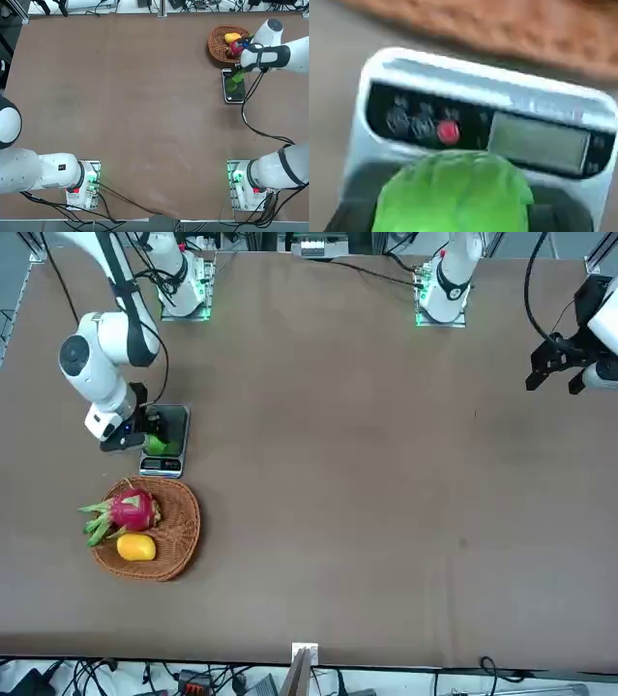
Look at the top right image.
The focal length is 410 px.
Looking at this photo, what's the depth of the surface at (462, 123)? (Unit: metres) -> 0.228
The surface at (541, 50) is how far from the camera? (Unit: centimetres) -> 17.7
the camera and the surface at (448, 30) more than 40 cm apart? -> no
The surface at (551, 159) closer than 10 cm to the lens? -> no
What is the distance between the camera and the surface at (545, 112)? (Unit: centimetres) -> 22.5
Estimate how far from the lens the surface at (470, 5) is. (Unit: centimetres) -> 17.7
